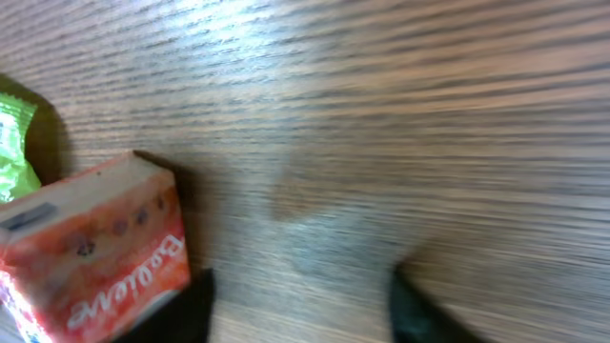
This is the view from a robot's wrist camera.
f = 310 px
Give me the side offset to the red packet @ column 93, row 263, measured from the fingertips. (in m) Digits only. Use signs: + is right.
-0.06
